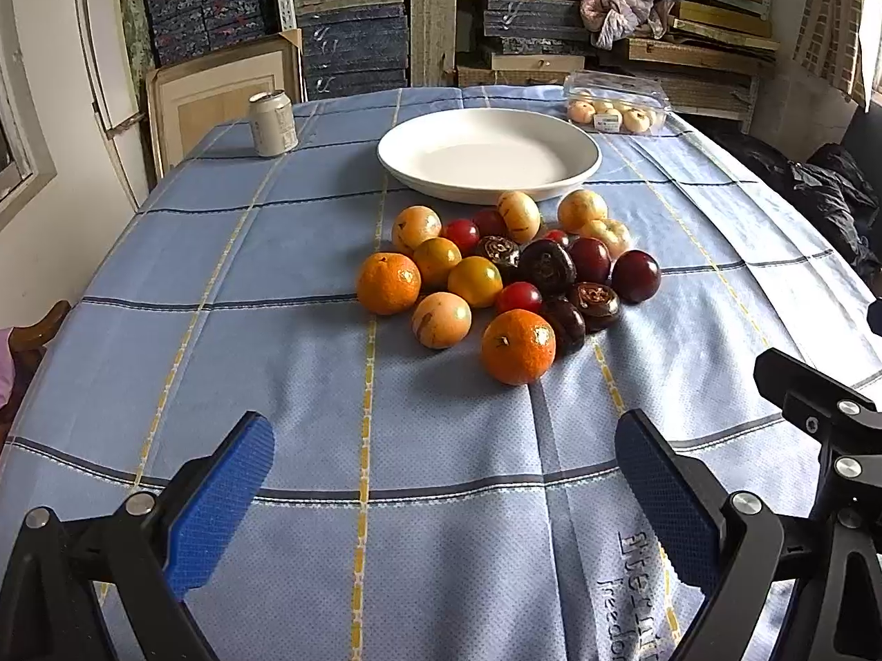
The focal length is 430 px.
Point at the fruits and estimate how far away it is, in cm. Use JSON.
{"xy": [492, 279], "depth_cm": 30.4}
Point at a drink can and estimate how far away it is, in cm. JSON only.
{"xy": [273, 121], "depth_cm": 52.5}
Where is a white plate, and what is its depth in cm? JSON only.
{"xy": [488, 155], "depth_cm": 51.0}
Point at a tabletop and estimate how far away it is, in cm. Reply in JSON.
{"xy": [305, 412], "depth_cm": 25.4}
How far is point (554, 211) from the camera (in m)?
0.417
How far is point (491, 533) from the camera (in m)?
0.193
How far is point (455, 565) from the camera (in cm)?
18.1
